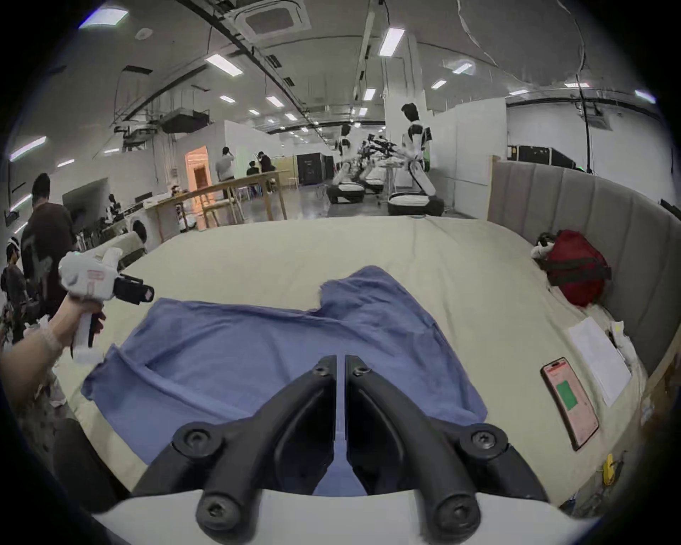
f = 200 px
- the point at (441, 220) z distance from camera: 88 cm
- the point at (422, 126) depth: 175 cm
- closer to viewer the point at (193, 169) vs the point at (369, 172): The point at (369, 172)
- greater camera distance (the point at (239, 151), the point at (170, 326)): The point at (239, 151)
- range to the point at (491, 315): 31 cm
